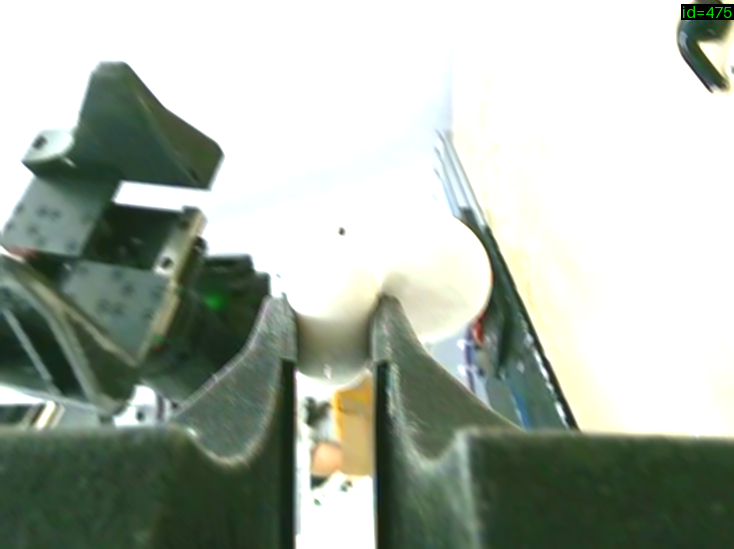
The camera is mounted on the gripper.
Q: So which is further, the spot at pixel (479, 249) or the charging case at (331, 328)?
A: The spot at pixel (479, 249).
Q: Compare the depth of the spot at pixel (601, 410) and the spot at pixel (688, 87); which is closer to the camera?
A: The spot at pixel (688, 87).
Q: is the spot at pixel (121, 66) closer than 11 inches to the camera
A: Yes.
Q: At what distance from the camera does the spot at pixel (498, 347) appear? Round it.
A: 21 inches.
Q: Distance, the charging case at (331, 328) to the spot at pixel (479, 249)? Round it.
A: 2 inches.
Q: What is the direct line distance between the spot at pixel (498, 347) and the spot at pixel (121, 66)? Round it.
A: 16 inches.
